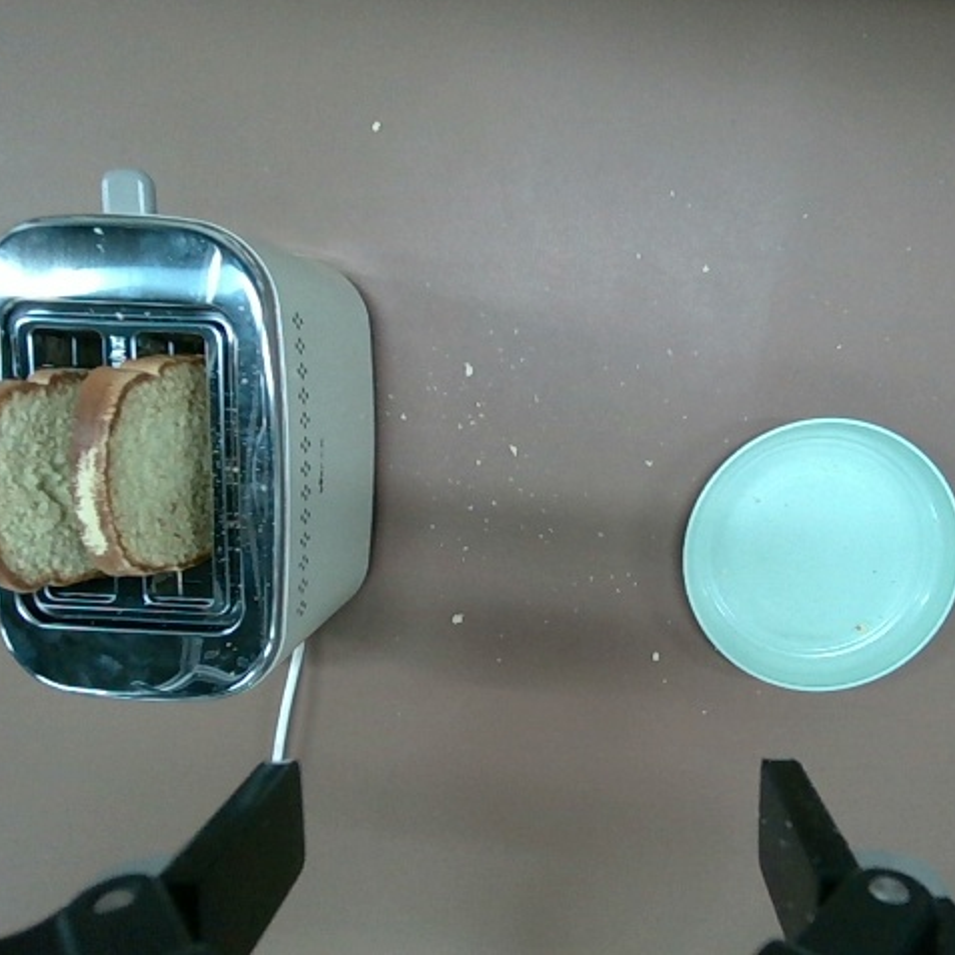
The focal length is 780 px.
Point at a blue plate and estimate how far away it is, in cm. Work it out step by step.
Position in the image: (823, 543)
Edges: (823, 419), (823, 689)
Size in the image = 689 - 419 = 270 px
Actual size ≈ 19.9 cm
Depth = focal length * actual size / size in the image = 780 * 19.9 / 270 = 57.5 cm
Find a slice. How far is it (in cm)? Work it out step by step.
Position in the image: (9, 465)
Edges: (13, 381), (27, 591)
Size in the image = sqrt((27 - 13)^2 + (591 - 381)^2) = 210 px
Actual size ≈ 9.9 cm
Depth = focal length * actual size / size in the image = 780 * 9.9 / 210 = 36.8 cm
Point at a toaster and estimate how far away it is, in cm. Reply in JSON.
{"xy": [117, 285], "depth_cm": 37.2}
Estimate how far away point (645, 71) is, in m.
0.524
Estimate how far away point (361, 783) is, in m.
0.607
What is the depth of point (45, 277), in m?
0.373
